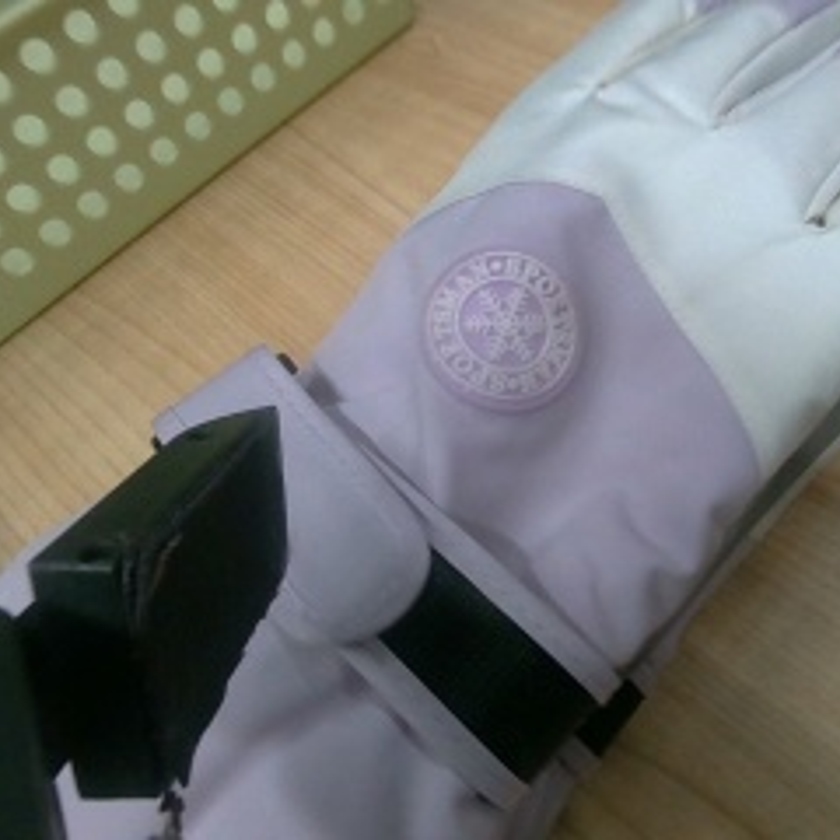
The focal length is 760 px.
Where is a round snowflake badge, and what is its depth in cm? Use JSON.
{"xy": [505, 327], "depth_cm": 12.9}
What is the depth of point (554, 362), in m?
0.130
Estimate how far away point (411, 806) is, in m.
0.129
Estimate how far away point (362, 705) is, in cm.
13.4
